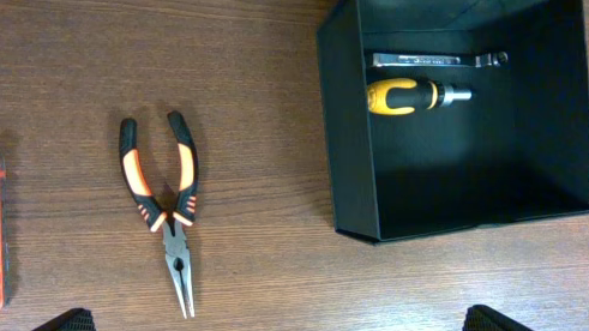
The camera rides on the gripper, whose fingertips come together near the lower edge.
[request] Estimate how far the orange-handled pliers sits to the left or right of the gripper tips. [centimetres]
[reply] Left: 10 cm
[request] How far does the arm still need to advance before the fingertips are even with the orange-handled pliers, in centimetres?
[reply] ~19 cm
